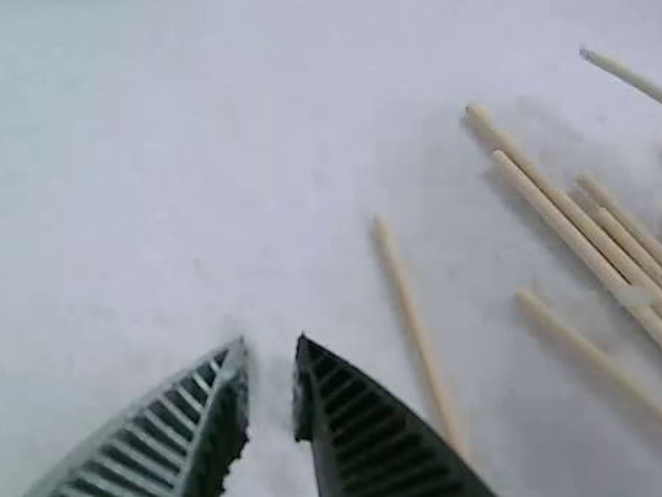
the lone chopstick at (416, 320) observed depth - 0.226 m
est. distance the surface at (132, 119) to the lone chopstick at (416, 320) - 0.180 m
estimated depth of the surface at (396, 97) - 0.282 m
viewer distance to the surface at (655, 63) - 0.259 m
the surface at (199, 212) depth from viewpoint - 0.277 m
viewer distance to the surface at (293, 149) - 0.281 m
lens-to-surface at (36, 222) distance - 0.297 m
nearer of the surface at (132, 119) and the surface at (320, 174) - the surface at (320, 174)
